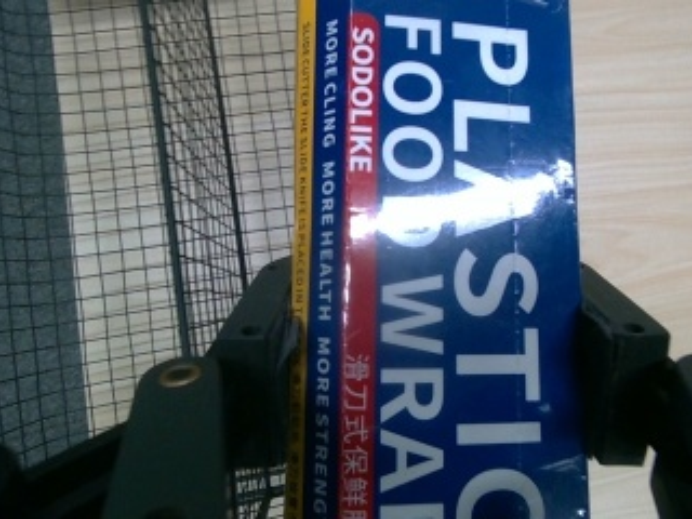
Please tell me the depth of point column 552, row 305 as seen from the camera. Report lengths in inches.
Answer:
3.2 in.
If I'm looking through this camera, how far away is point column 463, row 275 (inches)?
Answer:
3.1 in.
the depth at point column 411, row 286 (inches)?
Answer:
3.1 in.
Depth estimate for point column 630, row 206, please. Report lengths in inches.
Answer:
13.5 in.
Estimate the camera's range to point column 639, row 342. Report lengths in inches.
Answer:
2.7 in.
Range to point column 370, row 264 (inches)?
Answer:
3.1 in.
